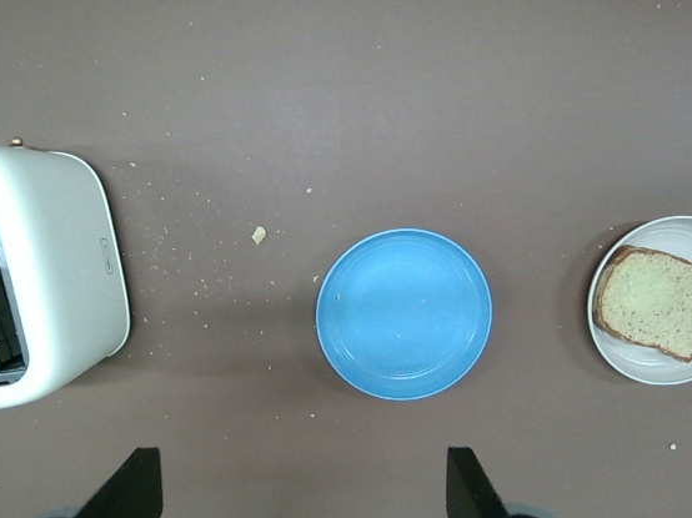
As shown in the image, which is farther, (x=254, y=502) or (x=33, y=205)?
(x=254, y=502)

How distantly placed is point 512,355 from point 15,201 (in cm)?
53.1

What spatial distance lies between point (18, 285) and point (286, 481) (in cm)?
38.0

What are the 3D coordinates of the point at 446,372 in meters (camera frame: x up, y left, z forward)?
(-0.133, -0.117, 0.565)

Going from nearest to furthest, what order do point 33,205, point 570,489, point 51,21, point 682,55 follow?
point 33,205 < point 51,21 < point 682,55 < point 570,489

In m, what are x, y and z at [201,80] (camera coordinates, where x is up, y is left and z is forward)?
(0.193, 0.156, 0.524)

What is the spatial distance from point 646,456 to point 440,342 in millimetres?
311

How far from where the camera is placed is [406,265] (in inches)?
21.83

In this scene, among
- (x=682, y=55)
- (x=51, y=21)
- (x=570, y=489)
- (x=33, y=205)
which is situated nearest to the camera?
(x=33, y=205)

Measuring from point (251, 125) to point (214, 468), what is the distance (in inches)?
16.24

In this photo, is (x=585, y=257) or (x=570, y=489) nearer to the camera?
(x=585, y=257)

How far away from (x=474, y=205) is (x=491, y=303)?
0.118 m

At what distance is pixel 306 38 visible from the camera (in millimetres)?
523

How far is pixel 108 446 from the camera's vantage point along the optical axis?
573mm

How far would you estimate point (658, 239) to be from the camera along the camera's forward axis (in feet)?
1.851

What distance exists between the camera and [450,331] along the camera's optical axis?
56.6 centimetres

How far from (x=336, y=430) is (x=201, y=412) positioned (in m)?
0.165

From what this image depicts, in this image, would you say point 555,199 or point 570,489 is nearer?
point 555,199

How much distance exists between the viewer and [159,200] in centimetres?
53.8

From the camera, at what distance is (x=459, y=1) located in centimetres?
52.5

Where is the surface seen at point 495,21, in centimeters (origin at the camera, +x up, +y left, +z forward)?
(25.5, -16.0, 53.0)

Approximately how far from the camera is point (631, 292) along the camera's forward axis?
1.827ft

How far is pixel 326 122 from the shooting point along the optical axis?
536 mm
